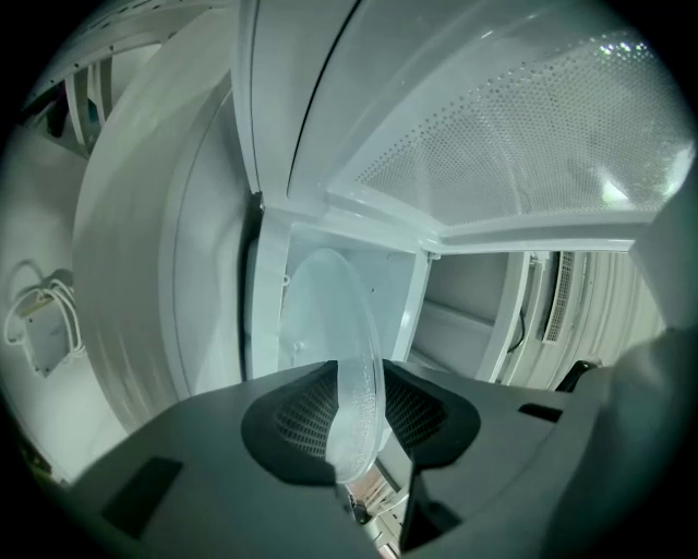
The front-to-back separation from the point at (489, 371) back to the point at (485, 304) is 4.3 cm.
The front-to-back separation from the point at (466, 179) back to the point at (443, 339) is 25.2 cm.
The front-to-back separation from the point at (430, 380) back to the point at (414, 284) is 15.6 cm.
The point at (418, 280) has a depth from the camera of 22.7 cm.
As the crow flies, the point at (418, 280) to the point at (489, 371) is 21.3 cm.
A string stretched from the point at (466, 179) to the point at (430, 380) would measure 11.8 cm.
